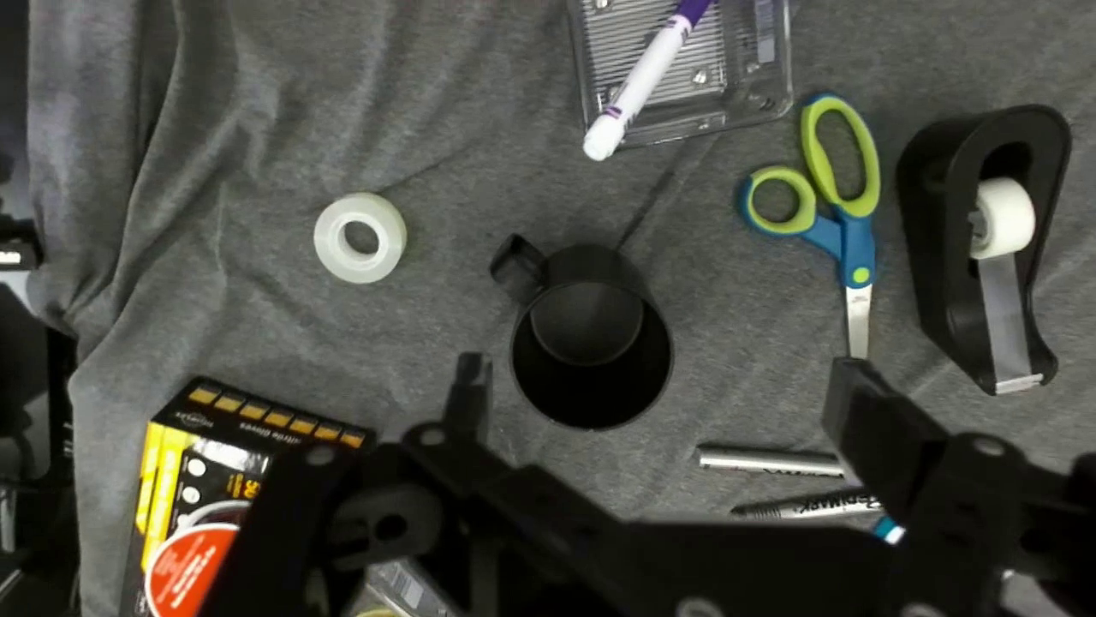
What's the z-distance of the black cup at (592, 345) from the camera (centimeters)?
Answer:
I'd estimate 40.5 centimeters.
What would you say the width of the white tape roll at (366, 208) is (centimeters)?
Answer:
I'd put it at 5.8 centimeters.
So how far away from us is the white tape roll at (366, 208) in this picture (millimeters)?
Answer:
Depth: 384 millimeters.
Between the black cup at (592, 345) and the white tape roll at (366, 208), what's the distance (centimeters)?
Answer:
roughly 16.5 centimeters
